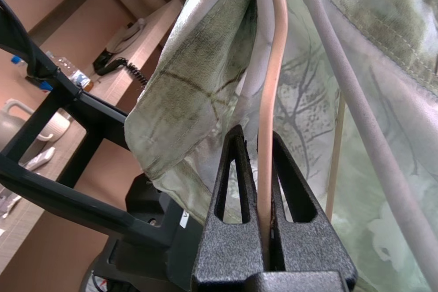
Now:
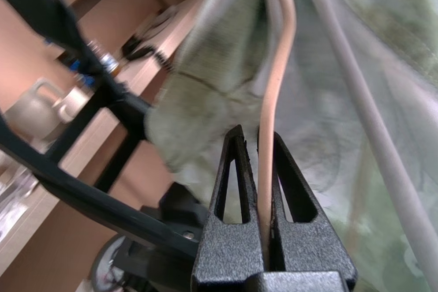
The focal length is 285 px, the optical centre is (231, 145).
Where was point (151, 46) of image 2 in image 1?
[122, 58]
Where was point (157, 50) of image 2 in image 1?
[128, 63]
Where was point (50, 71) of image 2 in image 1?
[22, 92]
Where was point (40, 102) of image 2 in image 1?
[12, 122]
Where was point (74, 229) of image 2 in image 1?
[58, 250]
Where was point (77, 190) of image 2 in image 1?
[34, 183]
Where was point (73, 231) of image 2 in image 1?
[57, 252]
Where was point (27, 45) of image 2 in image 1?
out of view
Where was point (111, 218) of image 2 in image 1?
[72, 208]
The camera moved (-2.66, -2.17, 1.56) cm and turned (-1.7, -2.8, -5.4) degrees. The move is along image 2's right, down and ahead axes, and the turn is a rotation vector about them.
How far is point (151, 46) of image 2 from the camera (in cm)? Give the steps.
In image 1: (122, 58)
Lens distortion: small
With the camera's turn undone = (122, 58) rotated by (1.7, 2.8, 5.4) degrees = (146, 41)
Parallax in x = 146 - 151 = -5 px, too small to triangulate
Depth ≈ 105.2 cm
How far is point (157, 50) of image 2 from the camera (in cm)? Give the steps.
In image 1: (128, 63)
Lens distortion: small
With the camera's turn undone = (128, 63) rotated by (1.7, 2.8, 5.4) degrees = (151, 46)
Parallax in x = 151 - 157 = -6 px, too small to triangulate
Depth ≈ 102.6 cm
